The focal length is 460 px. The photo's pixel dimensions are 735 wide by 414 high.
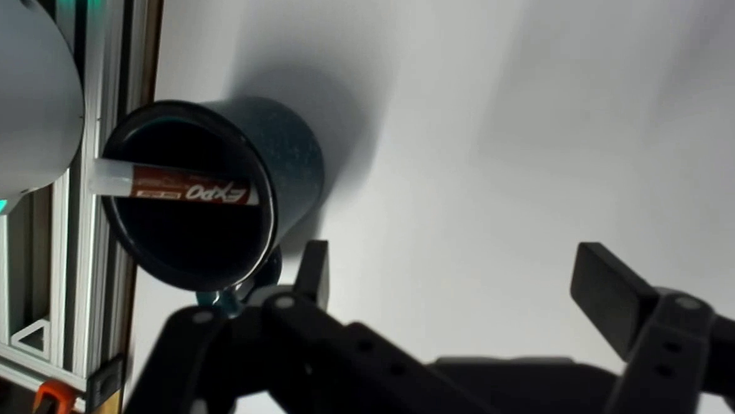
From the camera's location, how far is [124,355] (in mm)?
400

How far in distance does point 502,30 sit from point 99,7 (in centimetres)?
24.0

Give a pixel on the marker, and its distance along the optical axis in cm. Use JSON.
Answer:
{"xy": [193, 183], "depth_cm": 24.9}

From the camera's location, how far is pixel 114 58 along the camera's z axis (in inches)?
11.39

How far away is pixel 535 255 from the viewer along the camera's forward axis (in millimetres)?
296

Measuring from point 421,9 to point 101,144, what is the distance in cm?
22.4

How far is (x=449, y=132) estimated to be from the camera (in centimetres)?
28.6

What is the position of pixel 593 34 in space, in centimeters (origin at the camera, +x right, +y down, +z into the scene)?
(12.5, -9.5, 25.3)

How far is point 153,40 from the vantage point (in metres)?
0.311

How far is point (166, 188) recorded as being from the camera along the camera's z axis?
0.242 meters

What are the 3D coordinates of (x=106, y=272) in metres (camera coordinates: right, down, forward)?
(-0.200, 0.051, 0.349)

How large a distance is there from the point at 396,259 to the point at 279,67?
15.1cm

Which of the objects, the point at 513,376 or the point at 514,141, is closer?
the point at 513,376

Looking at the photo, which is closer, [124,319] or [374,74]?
[374,74]

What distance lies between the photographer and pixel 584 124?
267 mm

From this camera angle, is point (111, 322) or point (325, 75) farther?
point (111, 322)

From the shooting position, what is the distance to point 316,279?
12.9 centimetres
